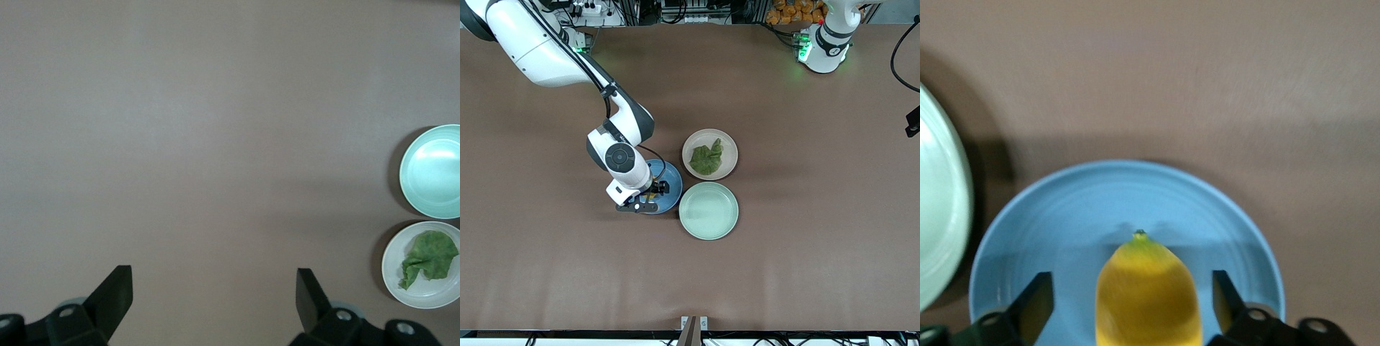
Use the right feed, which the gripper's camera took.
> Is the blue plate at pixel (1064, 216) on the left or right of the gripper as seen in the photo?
left
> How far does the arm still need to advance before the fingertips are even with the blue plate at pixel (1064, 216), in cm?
3 cm
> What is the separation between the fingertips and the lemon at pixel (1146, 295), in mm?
22 mm
